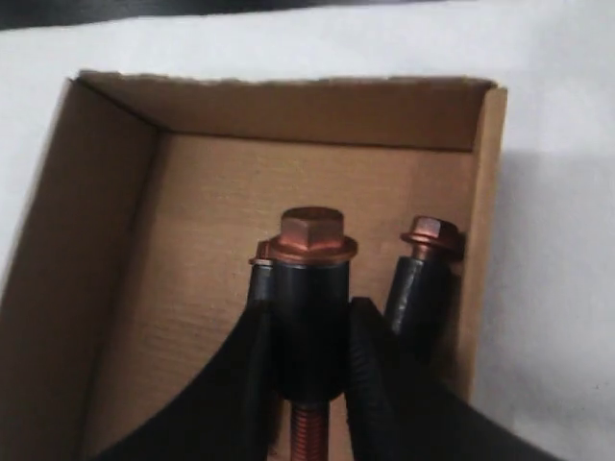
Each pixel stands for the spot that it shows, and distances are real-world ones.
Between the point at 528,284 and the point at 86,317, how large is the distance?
0.626ft

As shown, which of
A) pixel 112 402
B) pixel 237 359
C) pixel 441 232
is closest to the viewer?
pixel 237 359

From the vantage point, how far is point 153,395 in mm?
211

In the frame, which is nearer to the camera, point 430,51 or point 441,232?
point 441,232

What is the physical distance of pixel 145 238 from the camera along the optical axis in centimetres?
24.0

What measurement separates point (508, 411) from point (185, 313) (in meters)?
0.139

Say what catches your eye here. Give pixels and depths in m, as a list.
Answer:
- black sleeve (312, 289): 0.102 m

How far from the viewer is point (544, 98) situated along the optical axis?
19.9 centimetres

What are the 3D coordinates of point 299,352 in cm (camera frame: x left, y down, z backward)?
(0.2, 3.2, -10.4)

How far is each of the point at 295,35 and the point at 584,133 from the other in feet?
0.494

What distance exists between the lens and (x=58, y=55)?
1.047ft

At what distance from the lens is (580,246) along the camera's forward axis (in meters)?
0.176

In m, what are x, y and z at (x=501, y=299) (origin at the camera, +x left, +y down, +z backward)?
(-0.072, 0.033, -0.178)

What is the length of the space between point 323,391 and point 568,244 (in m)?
0.121

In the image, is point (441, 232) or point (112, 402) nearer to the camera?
point (441, 232)

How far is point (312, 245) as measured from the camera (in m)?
0.101

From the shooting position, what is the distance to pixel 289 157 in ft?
0.748

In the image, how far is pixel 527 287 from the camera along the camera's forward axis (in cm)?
17.7
